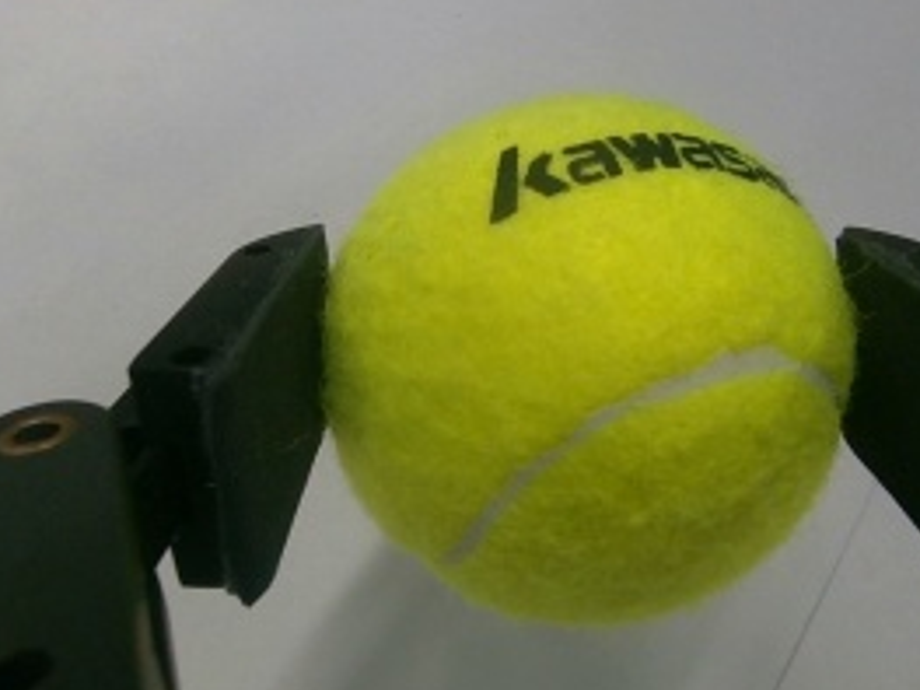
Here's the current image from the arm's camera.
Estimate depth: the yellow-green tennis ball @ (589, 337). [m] Roughly 0.064 meters.
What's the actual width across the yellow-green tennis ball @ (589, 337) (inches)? Looks like 2.2 inches.
